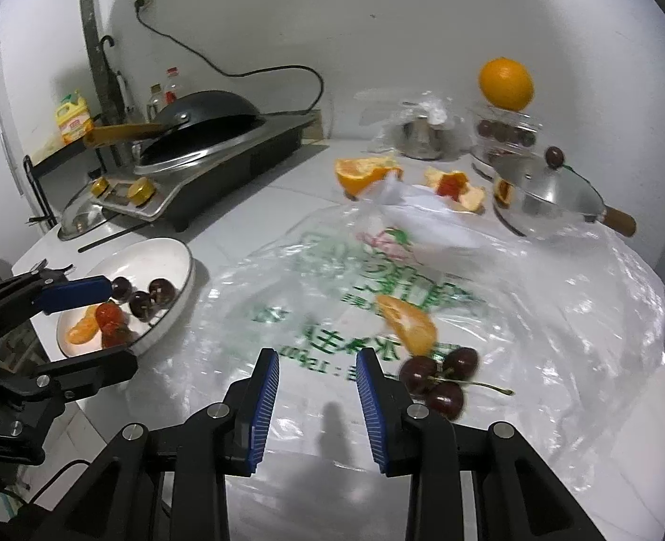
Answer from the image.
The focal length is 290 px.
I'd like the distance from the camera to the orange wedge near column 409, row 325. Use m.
0.196 meters.
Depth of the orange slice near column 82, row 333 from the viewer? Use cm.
The depth is 21.6 centimeters.
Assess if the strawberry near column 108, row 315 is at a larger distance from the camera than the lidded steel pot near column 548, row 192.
no
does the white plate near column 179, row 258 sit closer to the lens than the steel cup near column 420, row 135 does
yes
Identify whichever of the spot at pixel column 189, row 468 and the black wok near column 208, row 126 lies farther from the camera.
Looks like the black wok near column 208, row 126.
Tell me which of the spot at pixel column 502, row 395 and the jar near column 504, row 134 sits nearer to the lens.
Pretty sure it's the spot at pixel column 502, row 395.
